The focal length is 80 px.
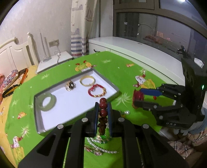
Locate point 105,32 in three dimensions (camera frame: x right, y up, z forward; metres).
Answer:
(0.029, 0.705, 0.920)

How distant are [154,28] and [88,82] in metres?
0.853

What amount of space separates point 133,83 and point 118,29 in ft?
3.166

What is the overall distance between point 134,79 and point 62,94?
0.308 meters

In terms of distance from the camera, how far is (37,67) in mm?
816

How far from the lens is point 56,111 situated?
22.1 centimetres

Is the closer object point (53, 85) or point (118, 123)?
point (118, 123)

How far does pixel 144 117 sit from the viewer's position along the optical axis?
0.687 ft

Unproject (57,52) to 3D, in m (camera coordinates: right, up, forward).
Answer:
(-0.759, 0.551, 1.107)

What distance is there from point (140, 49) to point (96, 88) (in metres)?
0.455

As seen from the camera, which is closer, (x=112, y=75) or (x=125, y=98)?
(x=125, y=98)

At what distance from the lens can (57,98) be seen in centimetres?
26.1

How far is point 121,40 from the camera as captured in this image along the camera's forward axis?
0.743 metres

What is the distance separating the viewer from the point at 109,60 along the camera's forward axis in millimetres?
490

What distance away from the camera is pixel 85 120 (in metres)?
0.075

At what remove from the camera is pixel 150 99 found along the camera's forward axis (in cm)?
25.9

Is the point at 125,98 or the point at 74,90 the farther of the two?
the point at 74,90
